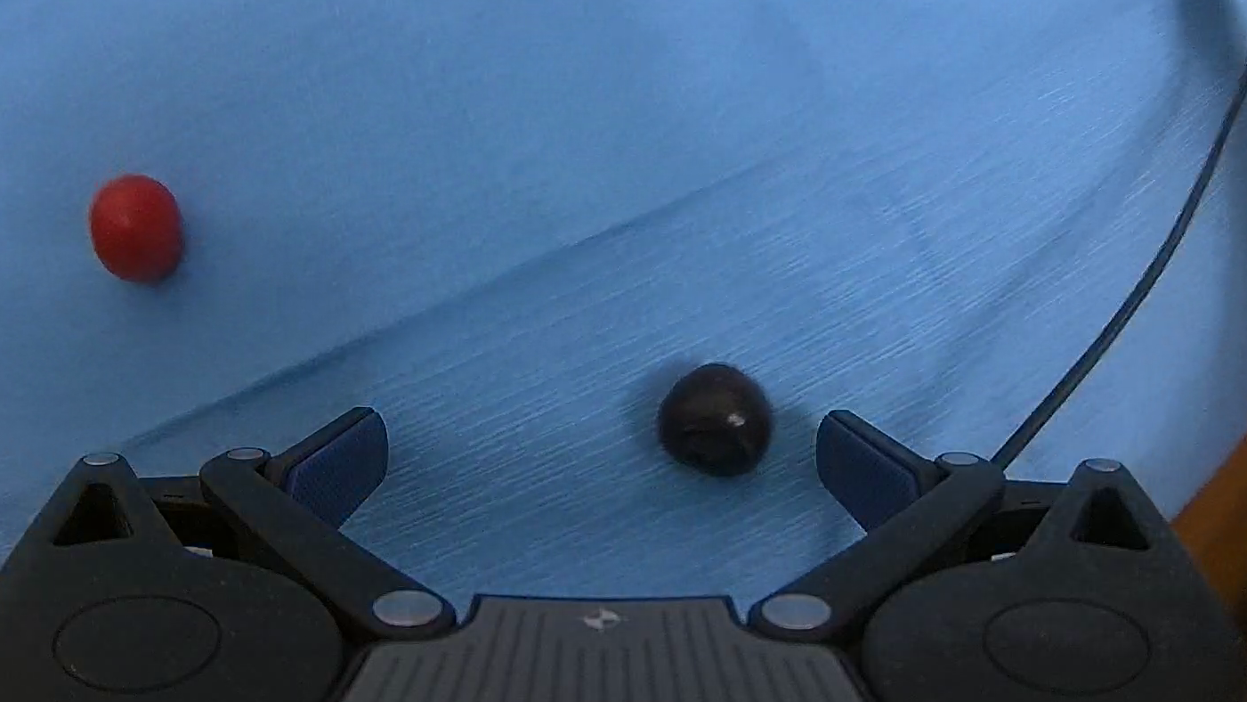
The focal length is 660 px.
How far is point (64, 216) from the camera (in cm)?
16.2
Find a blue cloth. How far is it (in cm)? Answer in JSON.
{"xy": [626, 124], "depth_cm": 17.2}
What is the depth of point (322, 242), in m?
0.162
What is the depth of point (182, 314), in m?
0.155
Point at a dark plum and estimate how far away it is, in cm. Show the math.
Location: (715, 420)
Opposite edges: (694, 469), (740, 370)
Size in pixels = sqrt((740 - 694)**2 + (469 - 370)**2) = 109 px
Actual size ~ 2.4 cm
Distance = focal length * actual size / size in pixels = 660 * 2.4 / 109 = 14.5 cm
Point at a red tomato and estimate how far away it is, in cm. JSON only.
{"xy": [136, 228], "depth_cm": 14.4}
